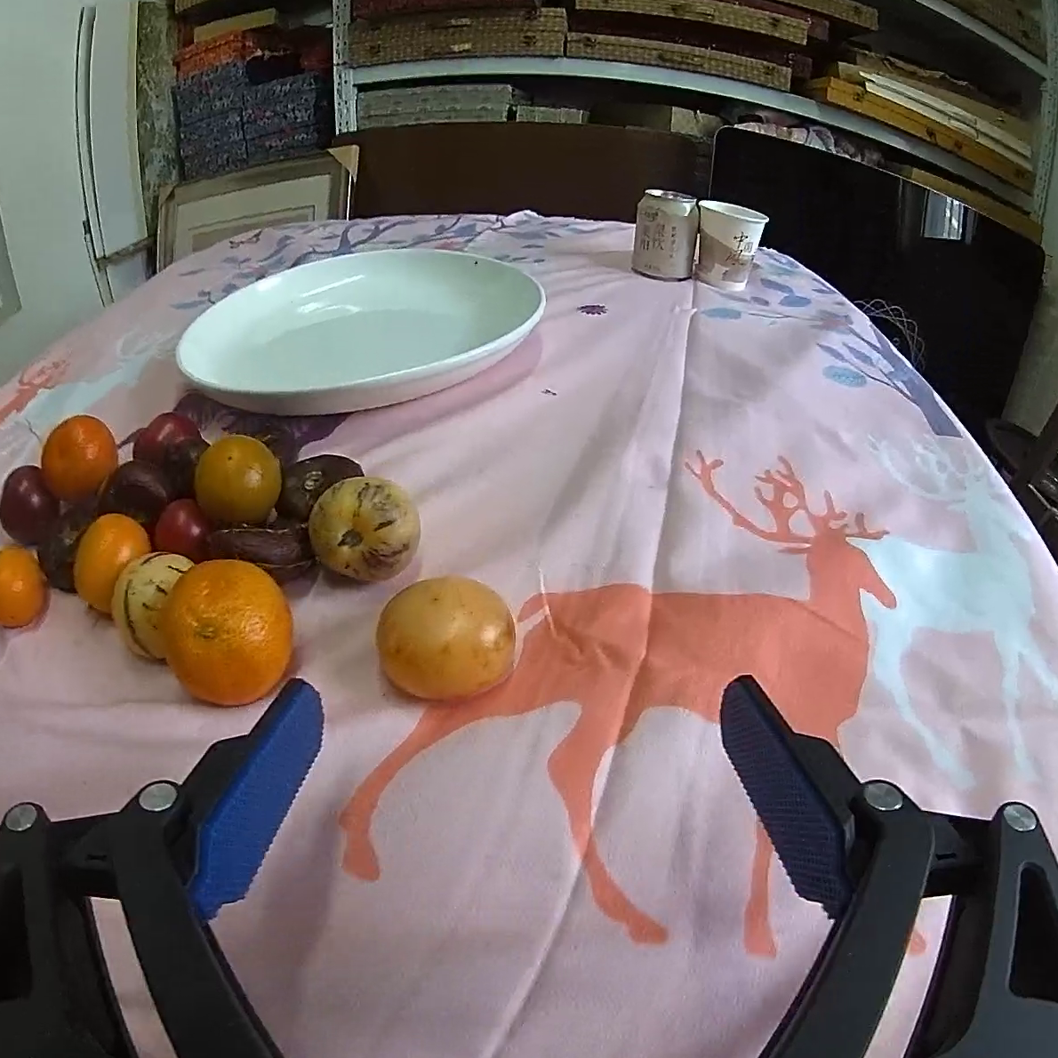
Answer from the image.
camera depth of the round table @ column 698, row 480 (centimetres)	25.5
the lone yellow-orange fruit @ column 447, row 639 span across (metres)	0.044
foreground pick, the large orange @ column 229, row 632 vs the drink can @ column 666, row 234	large orange
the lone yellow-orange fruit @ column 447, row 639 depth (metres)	0.159
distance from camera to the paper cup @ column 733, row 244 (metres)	0.458
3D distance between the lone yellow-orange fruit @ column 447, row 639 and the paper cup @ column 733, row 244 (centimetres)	49.2
